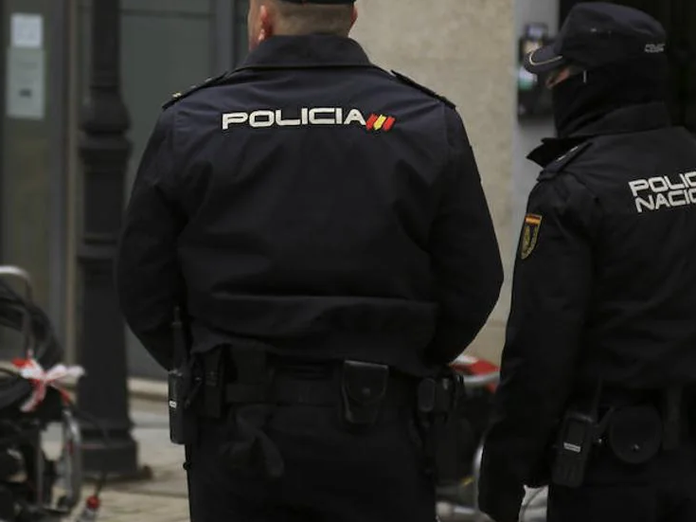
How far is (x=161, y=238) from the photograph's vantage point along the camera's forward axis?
9639 mm

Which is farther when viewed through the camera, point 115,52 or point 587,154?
point 115,52

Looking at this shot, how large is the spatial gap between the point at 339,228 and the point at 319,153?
16 centimetres

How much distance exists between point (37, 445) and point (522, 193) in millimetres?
7233

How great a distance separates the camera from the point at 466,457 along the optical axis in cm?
1828

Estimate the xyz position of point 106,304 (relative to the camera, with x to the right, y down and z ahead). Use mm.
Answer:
(-1043, 188, 20965)

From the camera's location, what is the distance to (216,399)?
372 inches

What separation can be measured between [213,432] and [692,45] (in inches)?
582

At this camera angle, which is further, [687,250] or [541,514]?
[541,514]

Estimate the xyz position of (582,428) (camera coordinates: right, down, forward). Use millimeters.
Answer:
(495, 353, 10237)

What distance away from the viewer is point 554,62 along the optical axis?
10.7 m

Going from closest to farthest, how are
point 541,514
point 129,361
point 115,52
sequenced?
point 541,514, point 115,52, point 129,361

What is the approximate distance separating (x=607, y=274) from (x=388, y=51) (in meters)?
13.4

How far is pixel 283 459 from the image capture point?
30.6 feet

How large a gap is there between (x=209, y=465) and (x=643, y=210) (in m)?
1.29

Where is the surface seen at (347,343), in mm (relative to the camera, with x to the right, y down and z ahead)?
(-2, 159, 9399)

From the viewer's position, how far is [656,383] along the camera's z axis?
33.9 feet

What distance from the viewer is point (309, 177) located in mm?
9437

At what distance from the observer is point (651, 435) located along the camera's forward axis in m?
10.3

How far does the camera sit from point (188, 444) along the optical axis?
31.8ft

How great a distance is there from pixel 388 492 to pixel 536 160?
1.71 meters

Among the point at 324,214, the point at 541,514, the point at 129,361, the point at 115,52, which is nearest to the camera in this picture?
the point at 324,214

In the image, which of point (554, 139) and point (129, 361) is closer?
point (554, 139)
